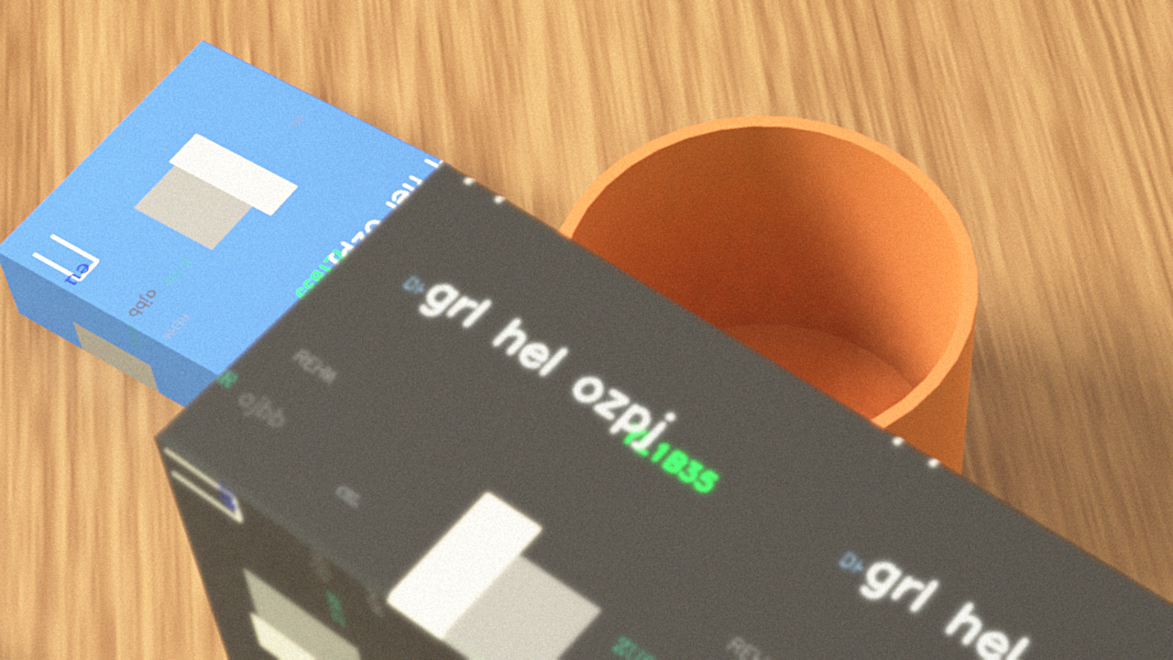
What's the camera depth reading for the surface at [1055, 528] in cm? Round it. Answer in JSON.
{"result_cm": 64}
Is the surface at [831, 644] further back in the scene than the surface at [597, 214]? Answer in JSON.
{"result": false}
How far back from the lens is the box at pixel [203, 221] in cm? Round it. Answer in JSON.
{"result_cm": 67}
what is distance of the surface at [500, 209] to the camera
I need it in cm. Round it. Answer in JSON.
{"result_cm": 33}
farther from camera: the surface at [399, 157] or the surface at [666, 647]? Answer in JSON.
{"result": "surface at [399, 157]"}
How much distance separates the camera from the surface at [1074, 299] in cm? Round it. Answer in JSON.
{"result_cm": 67}
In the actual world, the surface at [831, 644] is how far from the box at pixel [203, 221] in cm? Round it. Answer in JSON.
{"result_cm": 40}
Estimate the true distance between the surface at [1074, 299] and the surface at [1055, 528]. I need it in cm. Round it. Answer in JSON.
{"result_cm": 7}
